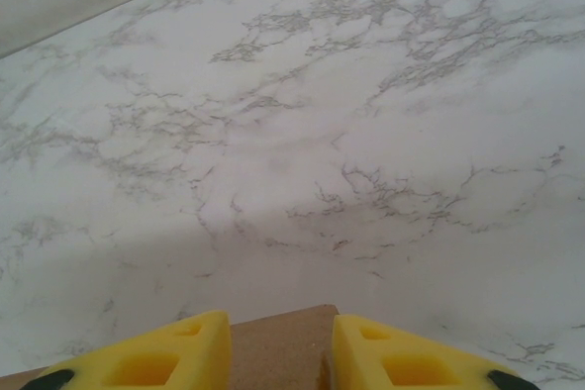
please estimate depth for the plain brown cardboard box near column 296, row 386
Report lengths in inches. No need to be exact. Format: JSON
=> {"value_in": 3}
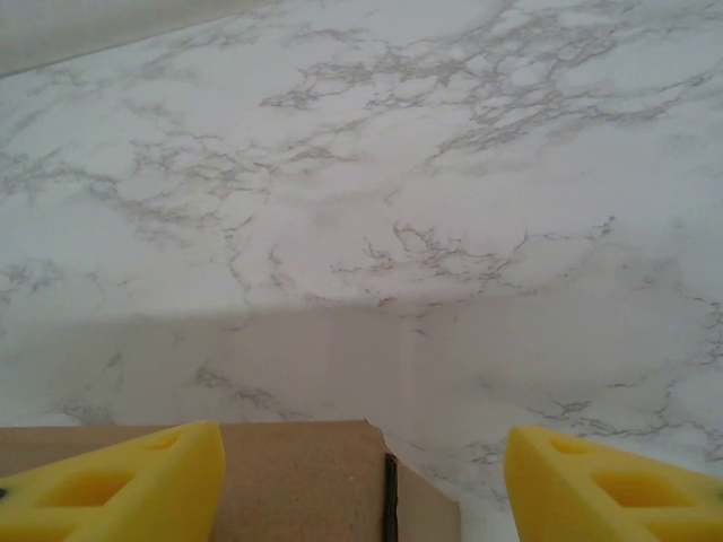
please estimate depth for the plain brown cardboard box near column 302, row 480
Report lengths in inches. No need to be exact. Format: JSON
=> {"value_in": 4}
